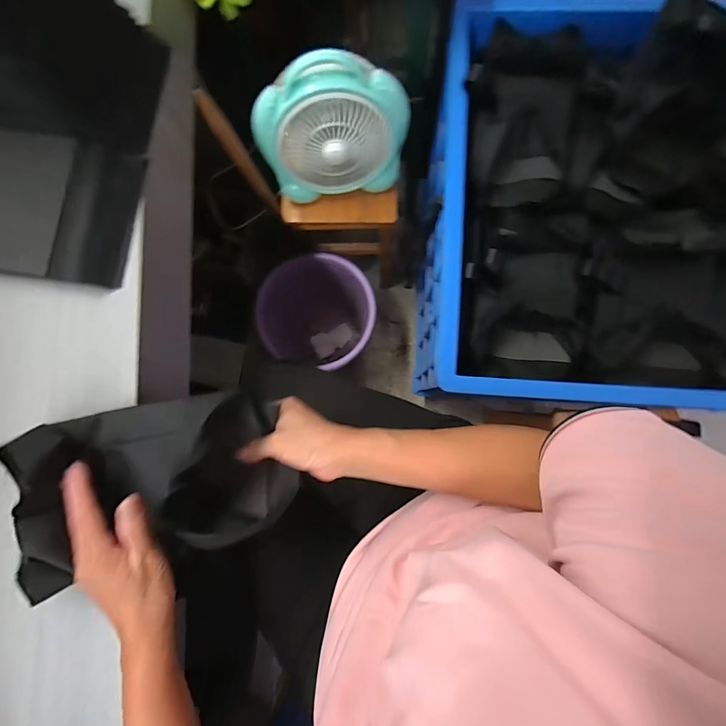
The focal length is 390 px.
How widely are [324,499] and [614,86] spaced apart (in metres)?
0.752

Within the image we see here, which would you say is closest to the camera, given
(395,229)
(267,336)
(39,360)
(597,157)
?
(39,360)

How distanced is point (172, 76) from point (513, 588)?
633 mm

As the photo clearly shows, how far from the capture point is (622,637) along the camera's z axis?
0.137 metres

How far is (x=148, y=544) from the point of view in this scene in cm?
33.5

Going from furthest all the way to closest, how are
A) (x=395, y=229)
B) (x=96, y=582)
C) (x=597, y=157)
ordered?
(x=395, y=229) → (x=597, y=157) → (x=96, y=582)

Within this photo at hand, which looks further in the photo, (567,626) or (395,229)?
(395,229)

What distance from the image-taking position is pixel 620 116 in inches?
23.08

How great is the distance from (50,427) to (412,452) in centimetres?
35.6

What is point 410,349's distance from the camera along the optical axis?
3.727 feet

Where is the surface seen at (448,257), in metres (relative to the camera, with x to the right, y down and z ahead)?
(0.130, -0.159, 0.584)

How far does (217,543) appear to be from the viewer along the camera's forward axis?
0.331 m

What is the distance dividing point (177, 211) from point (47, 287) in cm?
17.7

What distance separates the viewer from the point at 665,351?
1.879 feet

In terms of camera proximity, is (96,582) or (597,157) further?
(597,157)

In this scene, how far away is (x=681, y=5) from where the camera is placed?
54.9cm

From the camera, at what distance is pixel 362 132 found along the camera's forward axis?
607 millimetres

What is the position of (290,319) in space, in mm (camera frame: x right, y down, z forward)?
(-177, -105, 938)

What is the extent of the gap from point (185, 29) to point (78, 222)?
0.350 m

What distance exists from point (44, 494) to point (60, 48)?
1.364ft

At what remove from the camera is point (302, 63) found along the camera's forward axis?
1.756ft

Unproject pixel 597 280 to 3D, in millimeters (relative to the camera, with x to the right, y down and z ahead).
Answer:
(355, -126, 587)

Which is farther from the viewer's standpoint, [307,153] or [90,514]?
[307,153]
